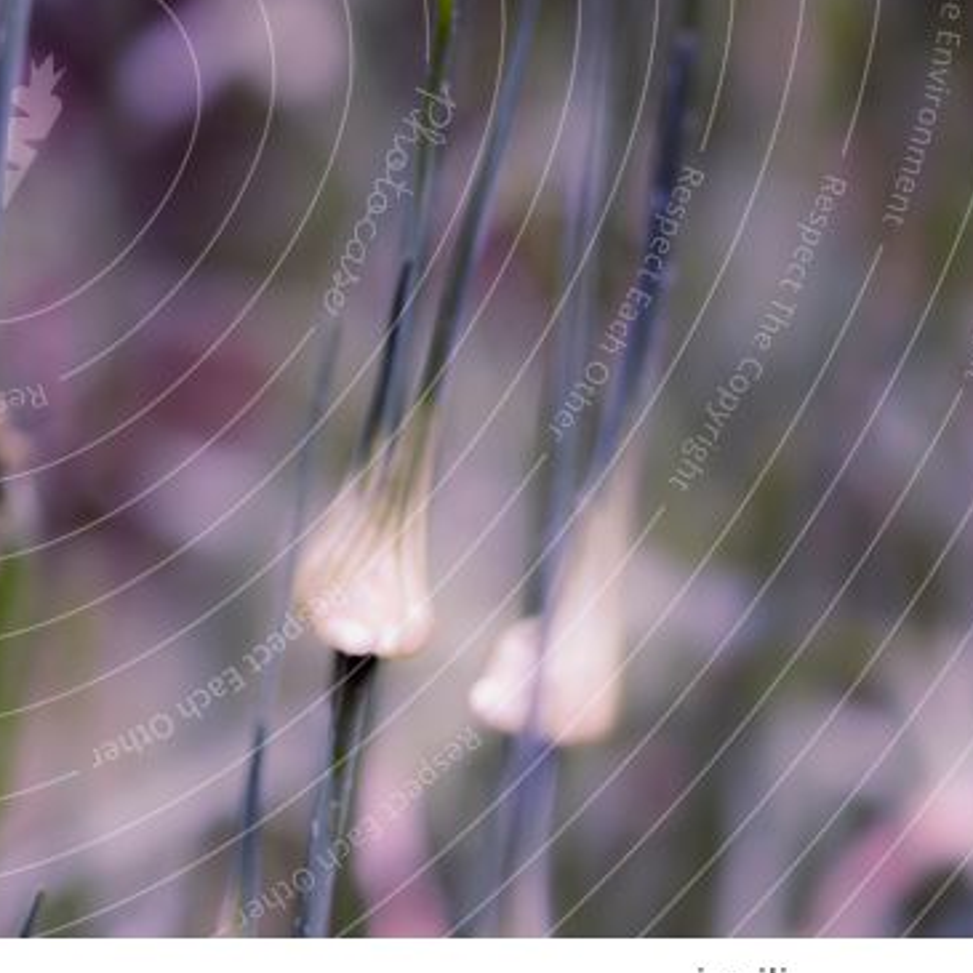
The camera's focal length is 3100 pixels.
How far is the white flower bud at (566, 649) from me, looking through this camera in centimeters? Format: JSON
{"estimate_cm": 51.2}
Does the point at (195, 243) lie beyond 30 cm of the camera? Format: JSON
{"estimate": true}
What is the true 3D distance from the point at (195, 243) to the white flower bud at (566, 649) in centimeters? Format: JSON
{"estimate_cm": 9.1}
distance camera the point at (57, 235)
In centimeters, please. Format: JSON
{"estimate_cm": 51.2}
